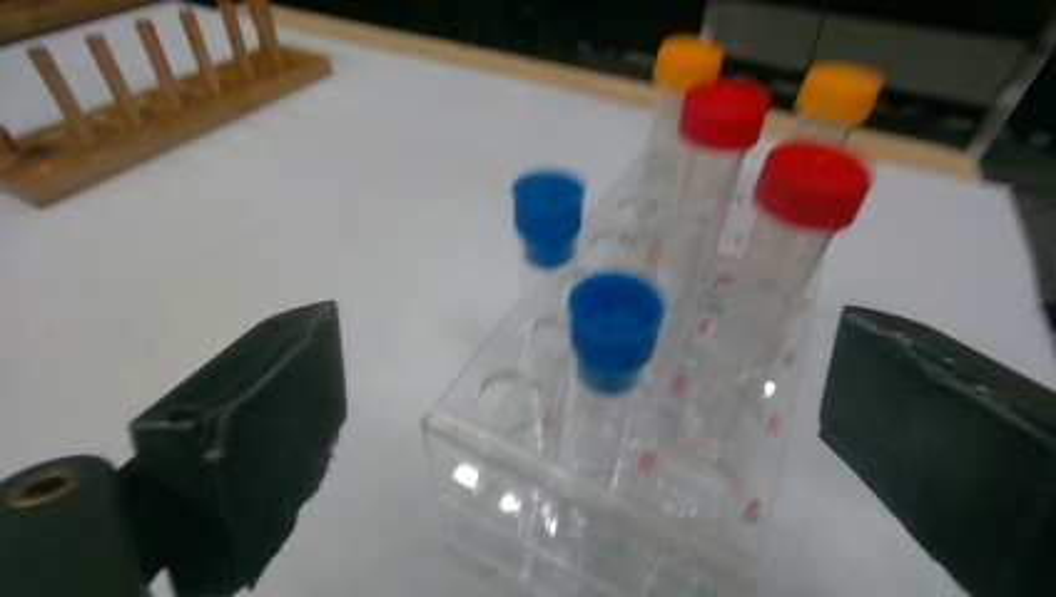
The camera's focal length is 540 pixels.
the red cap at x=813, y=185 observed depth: 4.1 inches
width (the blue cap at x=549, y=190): 0.5 inches
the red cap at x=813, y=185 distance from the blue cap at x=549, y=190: 2.1 inches
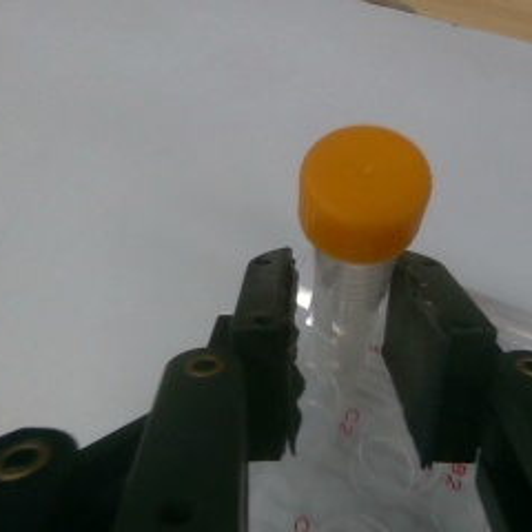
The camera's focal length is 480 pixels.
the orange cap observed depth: 2.4 inches
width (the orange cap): 0.6 inches
